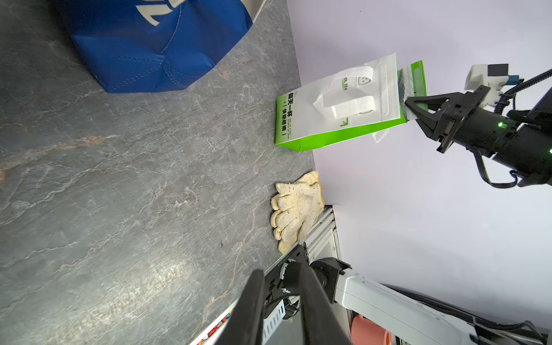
Q1. which of the surface at (458, 218) and the surface at (200, 329) does the camera see from farther away
Use a full sentence.
A1. Out of the surface at (458, 218) and the surface at (200, 329), the one further from the camera is the surface at (458, 218).

Q2. What's the range from the camera to the surface at (317, 311)? Use a full sentence.
A2. The surface at (317, 311) lies at roughly 67 mm from the camera.

Q3. Say the depth of the surface at (134, 234). Use a full sentence.
A3. The surface at (134, 234) is at a depth of 254 mm.

Q4. please estimate depth for the surface at (376, 313)
Use a full sentence.
A4. As far as I can tell, the surface at (376, 313) is 306 mm from the camera.

